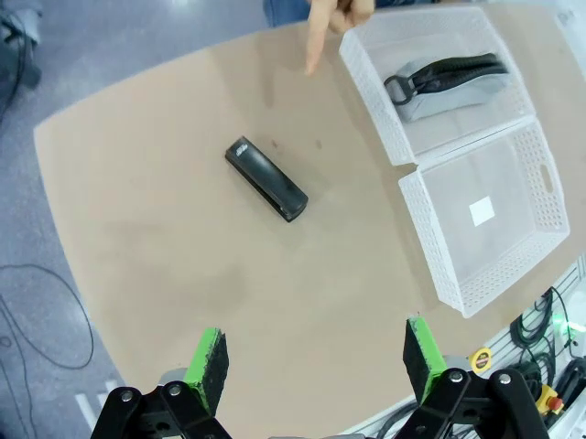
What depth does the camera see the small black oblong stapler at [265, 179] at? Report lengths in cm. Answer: 37.1
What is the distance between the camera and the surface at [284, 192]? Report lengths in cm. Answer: 37.2
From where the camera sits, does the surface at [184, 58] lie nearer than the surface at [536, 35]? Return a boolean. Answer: True
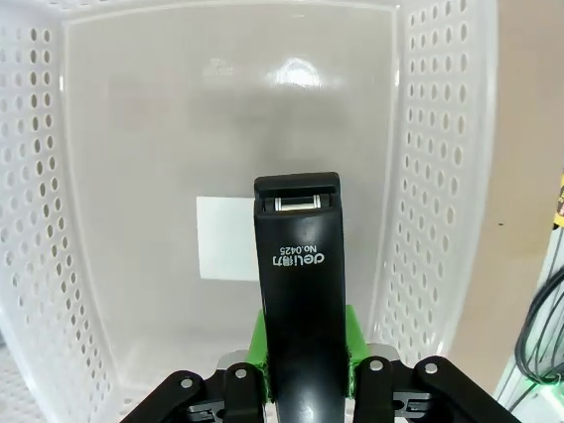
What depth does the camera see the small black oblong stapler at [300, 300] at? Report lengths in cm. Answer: 11.4
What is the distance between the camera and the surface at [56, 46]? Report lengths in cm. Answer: 16.1
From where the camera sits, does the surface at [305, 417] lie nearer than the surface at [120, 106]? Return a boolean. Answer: True
